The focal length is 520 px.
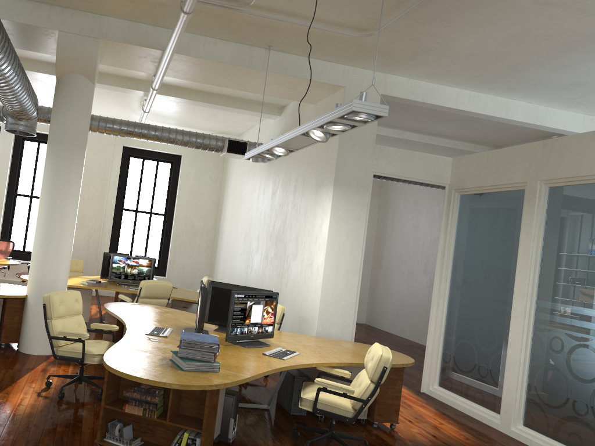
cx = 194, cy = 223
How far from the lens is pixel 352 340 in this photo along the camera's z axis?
7192mm

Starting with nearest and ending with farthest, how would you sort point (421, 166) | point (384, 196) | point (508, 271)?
point (508, 271)
point (421, 166)
point (384, 196)

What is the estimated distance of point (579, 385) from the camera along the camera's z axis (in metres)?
5.22

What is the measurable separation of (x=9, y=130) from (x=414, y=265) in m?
9.88

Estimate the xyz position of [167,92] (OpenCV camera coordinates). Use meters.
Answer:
(-0.49, -2.39, 9.42)

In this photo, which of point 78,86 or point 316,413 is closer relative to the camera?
point 316,413

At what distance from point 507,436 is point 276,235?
4497 mm

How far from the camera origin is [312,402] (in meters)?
4.50

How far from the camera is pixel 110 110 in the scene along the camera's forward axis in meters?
11.8

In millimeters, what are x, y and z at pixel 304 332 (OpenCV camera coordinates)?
(1584, 1582, 7444)

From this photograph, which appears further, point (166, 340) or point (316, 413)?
point (166, 340)

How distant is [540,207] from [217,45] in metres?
4.37

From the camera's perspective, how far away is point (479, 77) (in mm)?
7001

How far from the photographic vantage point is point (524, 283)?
594 centimetres

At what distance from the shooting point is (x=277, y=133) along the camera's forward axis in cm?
987

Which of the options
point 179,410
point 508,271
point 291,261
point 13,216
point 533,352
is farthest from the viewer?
point 13,216

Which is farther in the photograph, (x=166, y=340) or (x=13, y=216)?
(x=13, y=216)

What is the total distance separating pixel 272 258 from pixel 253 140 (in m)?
3.36

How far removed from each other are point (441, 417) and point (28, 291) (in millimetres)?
5406

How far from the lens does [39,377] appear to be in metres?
5.76

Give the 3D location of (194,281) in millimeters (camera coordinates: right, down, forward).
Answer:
(10, 1565, 13810)

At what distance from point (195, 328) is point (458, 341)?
3778 mm

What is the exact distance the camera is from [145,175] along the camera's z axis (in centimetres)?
2145
